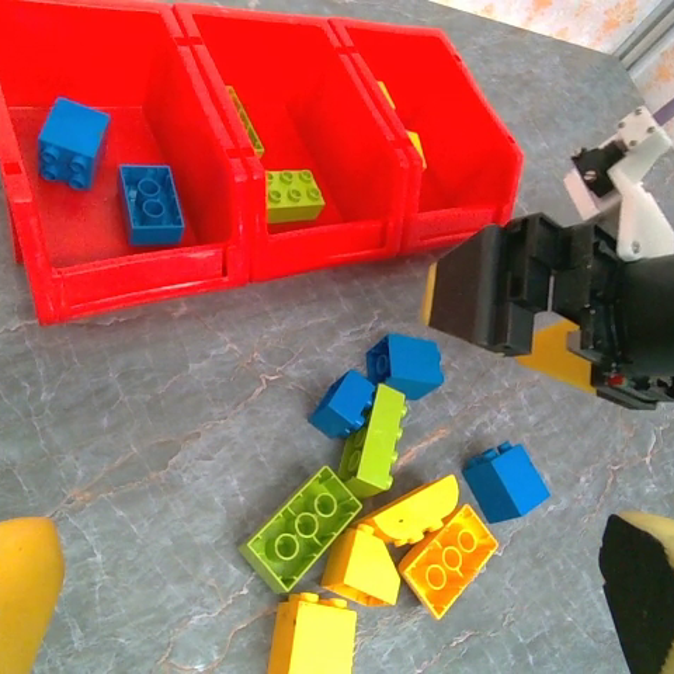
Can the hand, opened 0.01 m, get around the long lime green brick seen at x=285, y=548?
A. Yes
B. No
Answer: B
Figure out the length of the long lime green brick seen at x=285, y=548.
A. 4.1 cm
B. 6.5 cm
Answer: B
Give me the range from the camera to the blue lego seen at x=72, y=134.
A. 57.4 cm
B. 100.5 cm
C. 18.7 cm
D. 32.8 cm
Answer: D
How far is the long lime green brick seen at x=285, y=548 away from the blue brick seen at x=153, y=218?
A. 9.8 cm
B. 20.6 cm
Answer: B
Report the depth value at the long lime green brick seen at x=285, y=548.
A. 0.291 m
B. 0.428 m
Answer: A
